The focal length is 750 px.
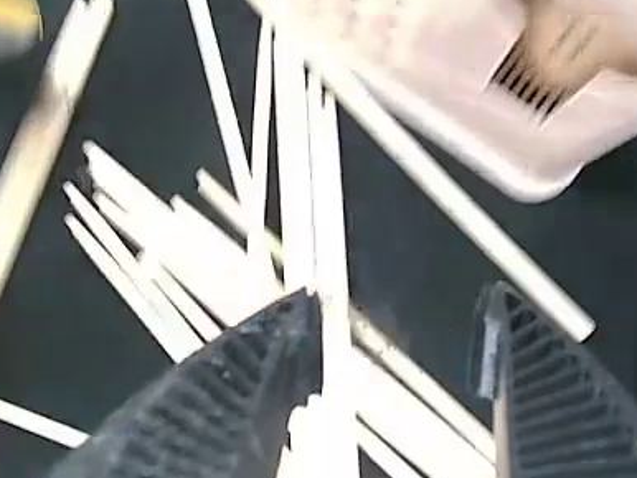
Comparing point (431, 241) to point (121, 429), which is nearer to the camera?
point (121, 429)

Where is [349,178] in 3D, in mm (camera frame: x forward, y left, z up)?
(279, -11, 23)

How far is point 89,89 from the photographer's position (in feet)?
0.916

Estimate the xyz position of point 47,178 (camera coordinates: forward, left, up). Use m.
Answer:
(0.277, 0.098, 0.022)

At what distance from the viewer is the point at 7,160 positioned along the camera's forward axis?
0.277 metres

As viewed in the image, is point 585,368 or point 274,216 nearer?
point 585,368

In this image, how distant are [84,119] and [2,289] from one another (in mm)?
67

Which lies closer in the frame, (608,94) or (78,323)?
(608,94)

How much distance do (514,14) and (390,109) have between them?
0.308 feet

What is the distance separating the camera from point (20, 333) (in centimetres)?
27.2

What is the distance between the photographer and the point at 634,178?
0.280 meters

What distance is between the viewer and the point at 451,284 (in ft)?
0.905

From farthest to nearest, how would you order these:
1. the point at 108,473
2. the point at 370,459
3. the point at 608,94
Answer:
the point at 370,459, the point at 608,94, the point at 108,473

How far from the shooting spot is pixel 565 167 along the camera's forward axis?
27.3 centimetres

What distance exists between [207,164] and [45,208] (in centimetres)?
5.9

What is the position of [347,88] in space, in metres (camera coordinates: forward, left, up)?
(0.282, -0.011, 0.057)

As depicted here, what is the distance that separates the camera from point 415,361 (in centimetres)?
27.4

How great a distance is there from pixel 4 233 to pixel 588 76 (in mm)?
205

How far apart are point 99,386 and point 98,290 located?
33mm

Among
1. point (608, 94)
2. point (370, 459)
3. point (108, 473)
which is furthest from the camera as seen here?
point (370, 459)

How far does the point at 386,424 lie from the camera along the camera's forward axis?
0.271m

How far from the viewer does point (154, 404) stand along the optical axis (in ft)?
0.332

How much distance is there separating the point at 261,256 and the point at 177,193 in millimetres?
38
